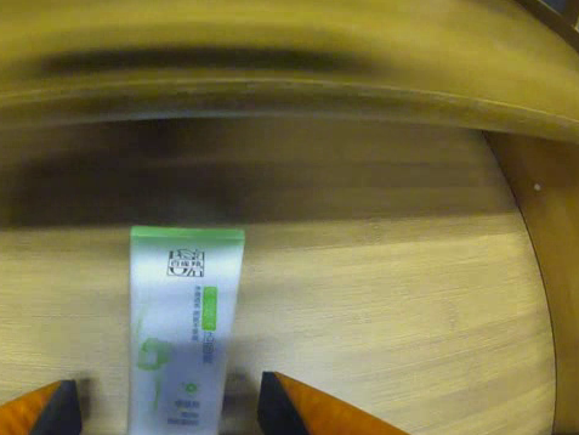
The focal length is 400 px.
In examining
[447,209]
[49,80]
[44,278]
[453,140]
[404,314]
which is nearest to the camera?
[49,80]

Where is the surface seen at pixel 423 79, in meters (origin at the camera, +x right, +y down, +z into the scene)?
(0.051, -0.055, 0.130)

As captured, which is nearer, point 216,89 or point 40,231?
point 216,89

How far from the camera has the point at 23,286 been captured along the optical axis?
172 mm

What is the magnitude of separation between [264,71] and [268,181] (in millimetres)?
128

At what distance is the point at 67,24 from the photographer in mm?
111

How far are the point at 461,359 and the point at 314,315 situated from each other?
0.10 meters

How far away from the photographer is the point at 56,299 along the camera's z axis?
174 mm

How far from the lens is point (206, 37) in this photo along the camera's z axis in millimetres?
116

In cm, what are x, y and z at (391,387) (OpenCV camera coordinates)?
(6.3, 10.3, 19.8)

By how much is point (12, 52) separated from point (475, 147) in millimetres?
325

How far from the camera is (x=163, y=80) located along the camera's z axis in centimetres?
10.4

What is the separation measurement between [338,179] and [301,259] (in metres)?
0.07

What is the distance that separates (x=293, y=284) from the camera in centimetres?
21.1

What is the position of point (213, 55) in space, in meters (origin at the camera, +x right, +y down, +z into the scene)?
(-0.020, -0.058, 0.113)

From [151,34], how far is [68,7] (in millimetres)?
46

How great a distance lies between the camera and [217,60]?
11.2 centimetres

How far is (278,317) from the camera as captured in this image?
0.20 metres

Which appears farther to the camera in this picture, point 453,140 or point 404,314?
point 453,140

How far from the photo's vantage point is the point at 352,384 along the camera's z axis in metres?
0.19

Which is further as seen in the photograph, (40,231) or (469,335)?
(469,335)

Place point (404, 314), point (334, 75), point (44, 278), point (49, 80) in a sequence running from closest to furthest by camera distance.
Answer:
point (49, 80)
point (334, 75)
point (44, 278)
point (404, 314)

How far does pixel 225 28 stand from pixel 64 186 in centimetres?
14.9
